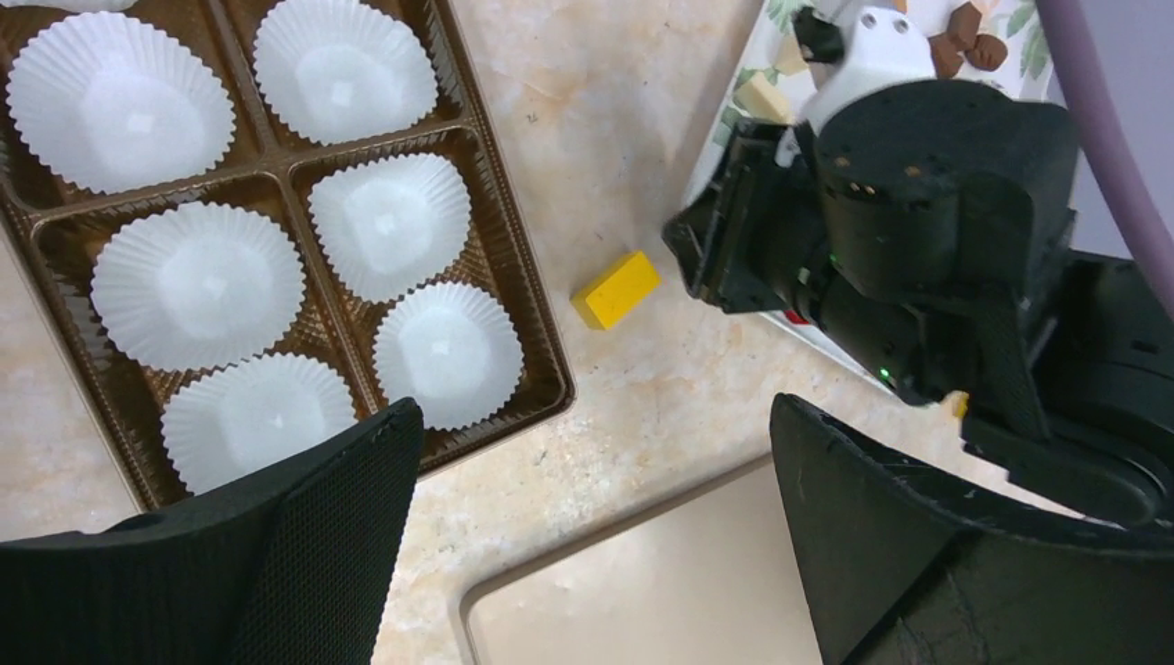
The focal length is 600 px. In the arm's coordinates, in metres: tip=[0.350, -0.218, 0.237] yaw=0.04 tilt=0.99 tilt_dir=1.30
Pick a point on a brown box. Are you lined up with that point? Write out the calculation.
Brown box: pixel (62, 220)
Going straight down, the gripper lands at: (443, 384)
Offset right in the image ≈ -0.160 m
Offset up in the image ≈ 0.069 m
Image right, in the arm's axes = (cos(yaw), sin(yaw)) = (cos(0.04), sin(0.04)) = (0.999, 0.040)
Image up, in the arm's axes = (-sin(yaw), cos(yaw)) = (-0.040, 0.999)
Move = offset right · image right + offset up · image up = -0.160 · (0.999, 0.040) + 0.069 · (-0.040, 0.999) = (-0.163, 0.063) m
Target = tip + move = (0.350, -0.218) + (-0.163, 0.063) = (0.187, -0.155) m
Length of the move = √((-0.163)² + 0.063²) = 0.175 m
Lined up (within 0.02 m)? 0.175 ≥ 0.02, so no
